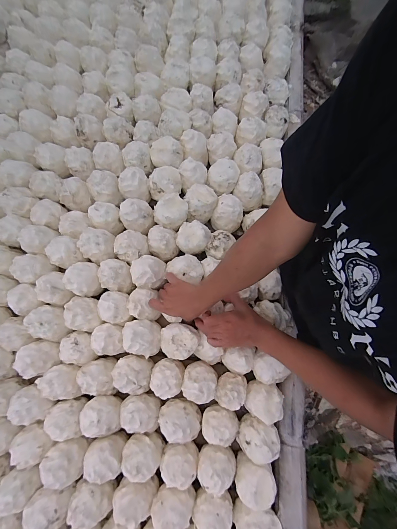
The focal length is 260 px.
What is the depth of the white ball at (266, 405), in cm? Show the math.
Endpoints: (266, 384), (266, 424)
Real span ≈ 9.2 cm
Span in pixels = 424 − 384 = 40 px
Depth = focal length × real span ÷ span in pixels = 260 × 9.2 ÷ 40 = 59.8 cm
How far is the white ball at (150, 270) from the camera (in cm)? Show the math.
Endpoints: (130, 272), (165, 272)
Real span ≈ 9.0 cm
Span in pixels = 165 − 130 = 35 px
Depth = focal length × real span ÷ span in pixels = 260 × 9.0 ÷ 35 = 66.9 cm
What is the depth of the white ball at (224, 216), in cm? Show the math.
Endpoints: (230, 194), (230, 233)
Real span ≈ 11.0 cm
Span in pixels = 233 − 194 = 39 px
Depth = focal length × real span ÷ span in pixels = 260 × 11.0 ÷ 39 = 73.3 cm
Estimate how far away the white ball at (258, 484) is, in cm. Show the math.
Endpoints: (245, 454), (245, 506)
Real span ≈ 11.6 cm
Span in pixels = 506 − 454 = 52 px
Depth = focal length × real span ÷ span in pixels = 260 × 11.6 ÷ 52 = 58.0 cm
